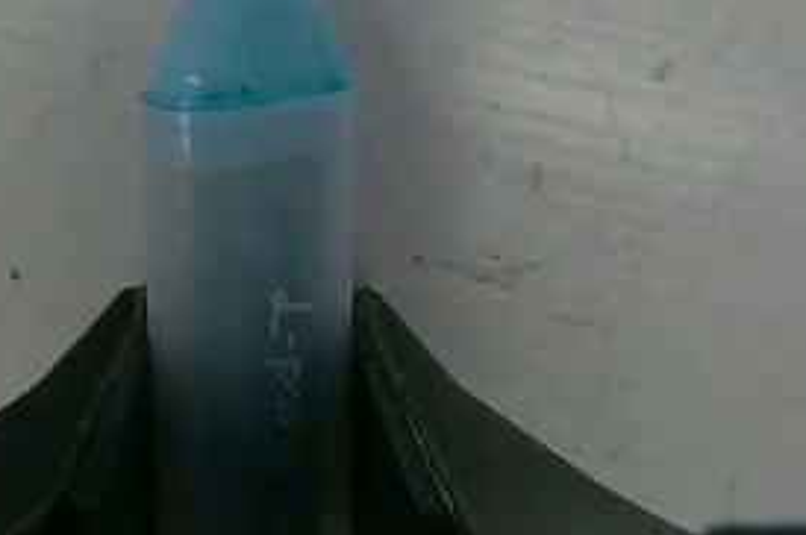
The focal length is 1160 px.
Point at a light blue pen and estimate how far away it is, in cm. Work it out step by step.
Position in the image: (251, 89)
Endpoints: (148, 308), (348, 308)
Span in the image = 348 - 148 = 200 px
Actual span: about 2.2 cm
Depth = focal length * actual span / span in the image = 1160 * 2.2 / 200 = 12.8 cm
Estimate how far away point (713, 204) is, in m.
0.143
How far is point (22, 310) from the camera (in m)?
0.153
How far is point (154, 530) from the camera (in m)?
0.124
